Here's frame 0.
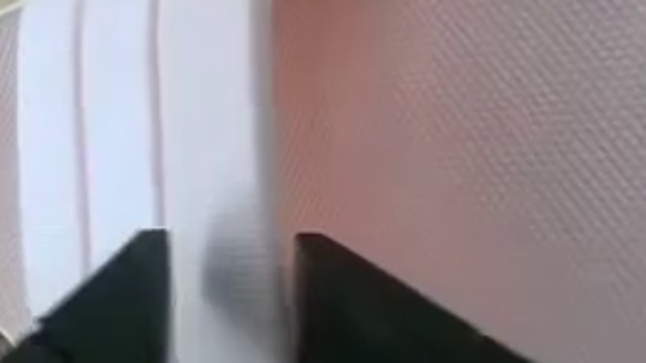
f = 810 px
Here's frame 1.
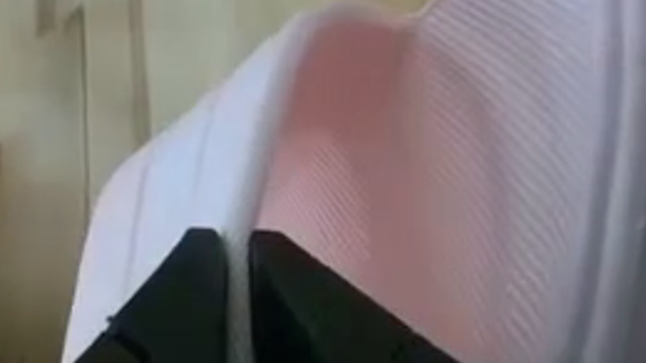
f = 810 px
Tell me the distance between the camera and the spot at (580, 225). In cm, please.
approx. 10.8 centimeters

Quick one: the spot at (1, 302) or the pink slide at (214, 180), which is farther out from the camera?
the spot at (1, 302)

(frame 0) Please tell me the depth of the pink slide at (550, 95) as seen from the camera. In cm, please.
approx. 12.9 centimeters

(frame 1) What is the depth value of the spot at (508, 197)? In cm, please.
approx. 12.4 centimeters

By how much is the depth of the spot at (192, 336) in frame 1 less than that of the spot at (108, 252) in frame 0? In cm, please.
4.2 centimeters

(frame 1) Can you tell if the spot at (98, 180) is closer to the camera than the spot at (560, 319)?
no

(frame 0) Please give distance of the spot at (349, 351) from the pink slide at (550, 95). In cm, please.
approx. 6.2 centimeters

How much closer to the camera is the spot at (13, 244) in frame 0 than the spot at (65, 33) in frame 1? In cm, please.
24.4 centimeters

